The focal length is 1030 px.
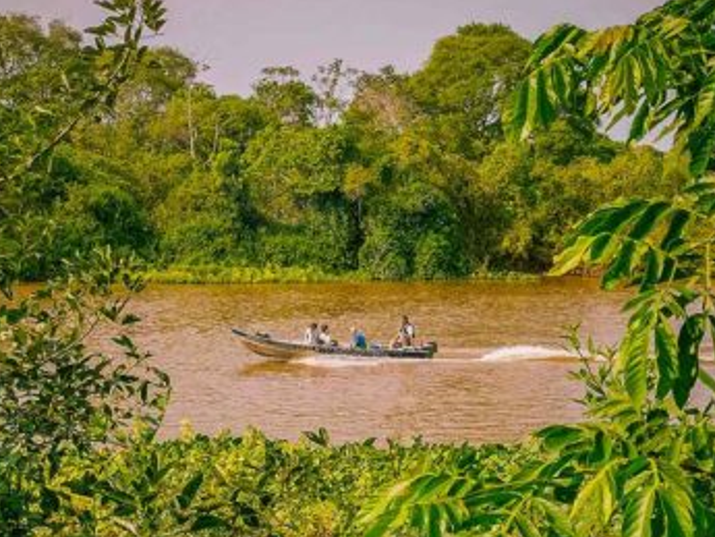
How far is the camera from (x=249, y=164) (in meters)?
52.0

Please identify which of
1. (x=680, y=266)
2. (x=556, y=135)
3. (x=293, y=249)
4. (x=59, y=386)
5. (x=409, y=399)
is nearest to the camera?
(x=680, y=266)

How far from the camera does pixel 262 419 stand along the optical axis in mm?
19182

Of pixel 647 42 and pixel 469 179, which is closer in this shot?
pixel 647 42

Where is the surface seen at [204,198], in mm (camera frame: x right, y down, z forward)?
(-7525, -3460, 50622)

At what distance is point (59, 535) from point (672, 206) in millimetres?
2511

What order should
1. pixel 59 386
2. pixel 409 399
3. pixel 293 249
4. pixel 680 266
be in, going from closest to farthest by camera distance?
1. pixel 680 266
2. pixel 59 386
3. pixel 409 399
4. pixel 293 249

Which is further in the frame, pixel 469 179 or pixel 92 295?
pixel 469 179

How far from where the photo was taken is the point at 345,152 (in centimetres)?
4991

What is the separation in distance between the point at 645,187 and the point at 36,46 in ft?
107

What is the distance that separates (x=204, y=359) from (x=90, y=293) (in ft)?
70.4

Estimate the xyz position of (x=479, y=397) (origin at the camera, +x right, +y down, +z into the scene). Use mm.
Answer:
(2479, 2604, 20994)

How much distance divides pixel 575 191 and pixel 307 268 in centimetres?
1412

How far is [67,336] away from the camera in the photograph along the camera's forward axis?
12.8 ft

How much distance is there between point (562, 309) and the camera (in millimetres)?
34358

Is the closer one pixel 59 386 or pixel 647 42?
pixel 647 42

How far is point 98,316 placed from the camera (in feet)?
12.8

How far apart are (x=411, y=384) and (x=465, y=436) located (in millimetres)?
4530

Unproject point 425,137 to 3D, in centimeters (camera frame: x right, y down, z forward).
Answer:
(379, -724, 5719)

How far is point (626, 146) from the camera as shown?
276cm

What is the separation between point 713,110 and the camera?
2125 mm

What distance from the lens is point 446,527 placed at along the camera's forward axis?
205 centimetres

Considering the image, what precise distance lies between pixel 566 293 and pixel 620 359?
3850cm
